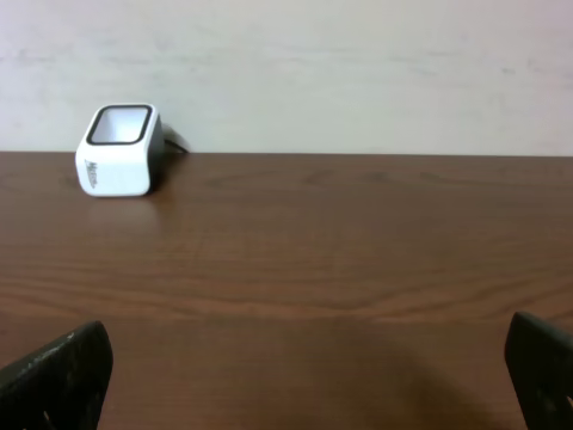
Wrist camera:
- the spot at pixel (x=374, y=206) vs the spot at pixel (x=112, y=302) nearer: The spot at pixel (x=112, y=302).
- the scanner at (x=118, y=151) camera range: 18.3 inches.
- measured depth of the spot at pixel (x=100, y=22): 20.5 inches.
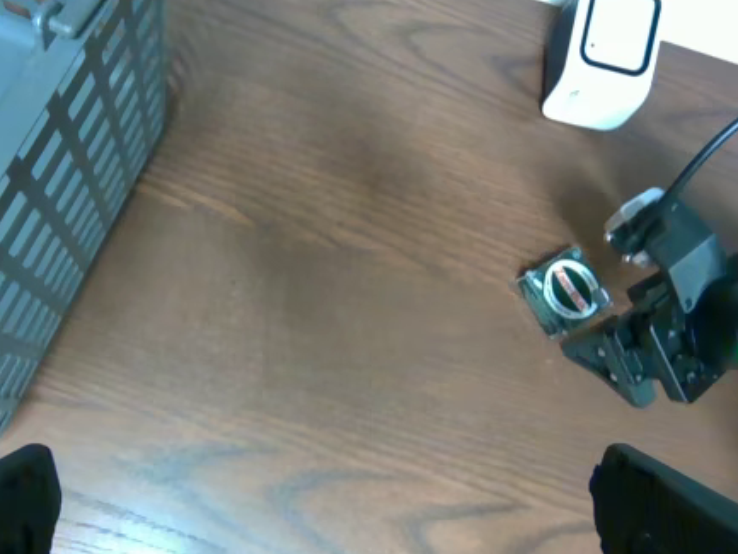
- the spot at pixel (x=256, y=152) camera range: 20.5 inches.
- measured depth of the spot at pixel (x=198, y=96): 20.7 inches.
